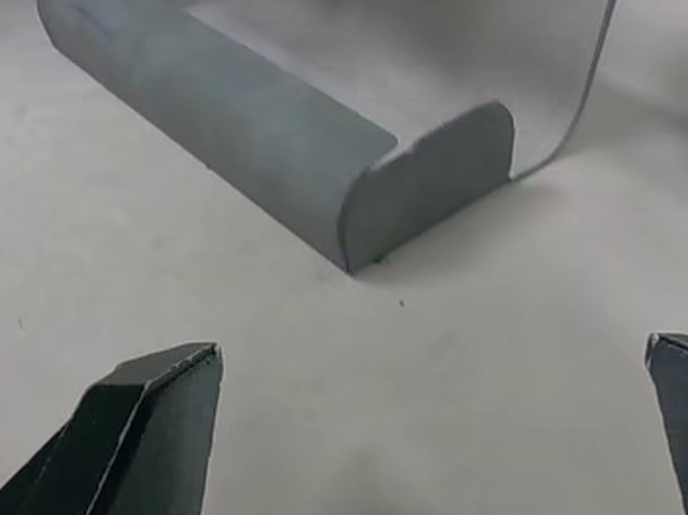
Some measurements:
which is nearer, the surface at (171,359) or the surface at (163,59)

The surface at (171,359).

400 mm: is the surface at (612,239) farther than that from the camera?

No.

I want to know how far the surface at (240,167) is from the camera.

178 mm.

